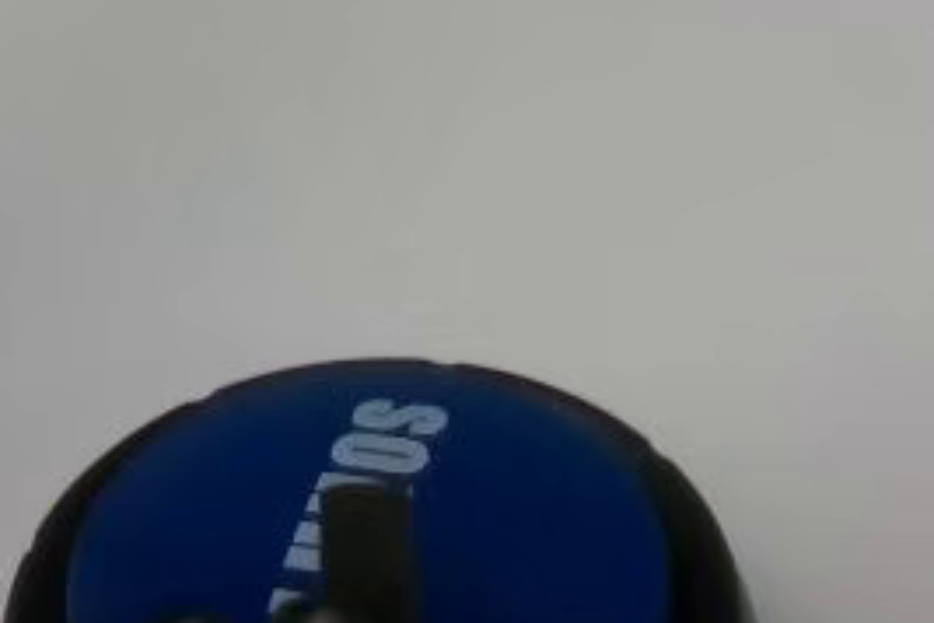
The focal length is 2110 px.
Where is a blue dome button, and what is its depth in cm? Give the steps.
Position in the image: (540, 544)
Edge pixels: (72, 553), (670, 581)
Size in the image = √((670 − 72)² + (581 − 553)²) = 599 px
True size ≈ 6.3 cm
Distance from the camera = focal length × true size ÷ size in the image = 2110 × 6.3 ÷ 599 = 22.2 cm
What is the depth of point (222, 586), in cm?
21.9
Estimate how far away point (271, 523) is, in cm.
22.5
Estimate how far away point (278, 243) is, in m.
0.34
